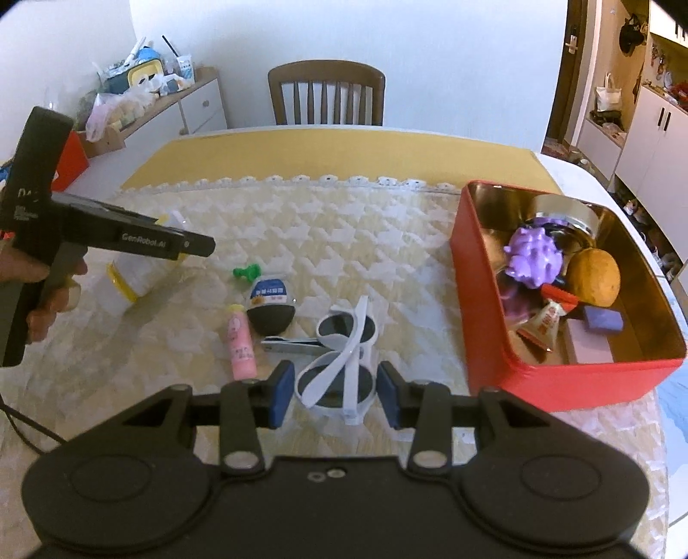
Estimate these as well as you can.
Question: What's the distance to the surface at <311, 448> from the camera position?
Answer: Around 18 centimeters.

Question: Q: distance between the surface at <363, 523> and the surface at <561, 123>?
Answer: Around 335 centimeters.

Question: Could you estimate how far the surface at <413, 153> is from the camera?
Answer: Around 41 centimeters.

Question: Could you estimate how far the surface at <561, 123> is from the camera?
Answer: Around 210 centimeters.

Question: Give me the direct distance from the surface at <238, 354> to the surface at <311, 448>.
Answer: Around 8 centimeters.

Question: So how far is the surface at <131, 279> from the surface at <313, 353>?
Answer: Around 15 centimeters.

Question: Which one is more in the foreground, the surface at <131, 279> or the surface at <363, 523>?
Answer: The surface at <363, 523>.

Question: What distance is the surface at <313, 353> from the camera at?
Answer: Around 22 centimeters.

